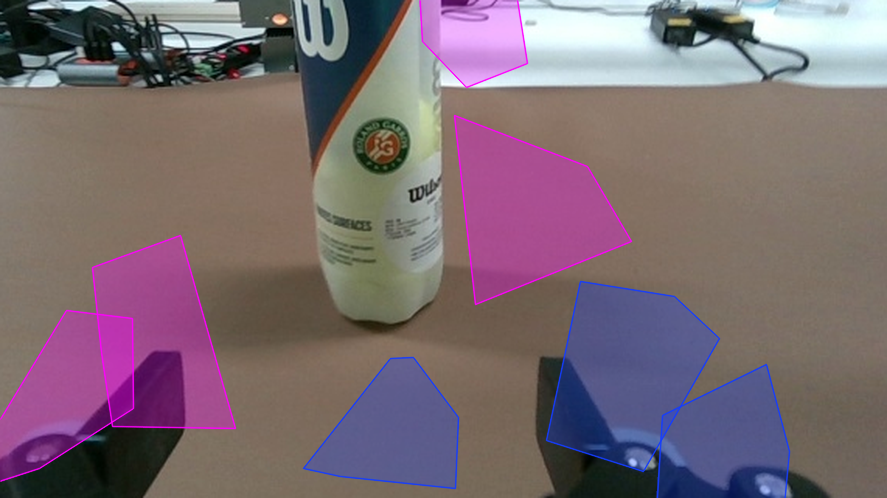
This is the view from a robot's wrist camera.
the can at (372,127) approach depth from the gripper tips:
5.3 inches.
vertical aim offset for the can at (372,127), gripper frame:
2.7 inches up.
